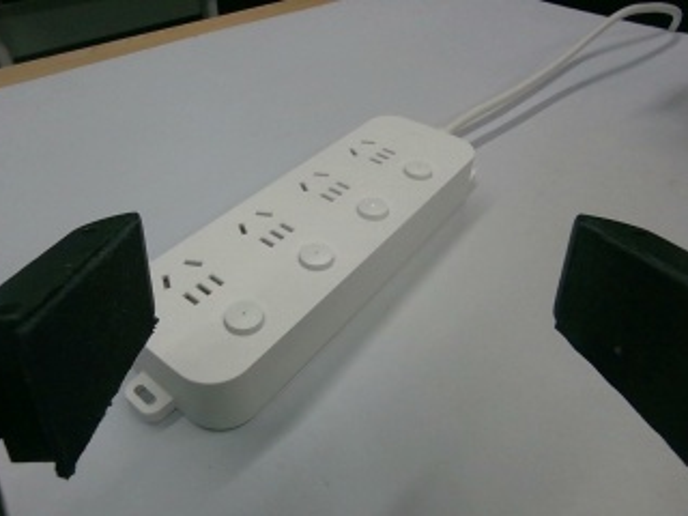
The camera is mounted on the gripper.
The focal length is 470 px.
**Question:** I'd like the distance from the camera to the power strip located at (x=304, y=252).
Options: 0.20 meters | 0.10 meters | 0.06 meters | 0.03 meters
**Answer:** 0.20 meters

**Question:** For the spot at pixel (x=514, y=450) and the spot at pixel (x=102, y=396), how much farther from the camera is the first?
Options: 0.05 meters | 0.01 meters | 0.10 meters | 0.03 meters
**Answer:** 0.10 meters

**Question:** Estimate the distance that separates the spot at pixel (x=48, y=117) and the spot at pixel (x=276, y=44).
Options: 0.11 meters | 0.49 meters | 0.05 meters | 0.23 meters
**Answer:** 0.23 meters

**Question:** Measure the straight-line distance from the power strip located at (x=304, y=252) to the spot at pixel (x=514, y=450).
Options: 0.05 meters | 0.11 meters
**Answer:** 0.11 meters

**Question:** What's the 3D distance the spot at pixel (x=102, y=396) to the spot at pixel (x=304, y=416)?
Options: 0.11 meters | 0.19 meters
**Answer:** 0.11 meters

**Question:** Looking at this photo, what's the depth of the spot at pixel (x=276, y=44)?
Options: 0.47 meters | 0.87 meters
**Answer:** 0.47 meters

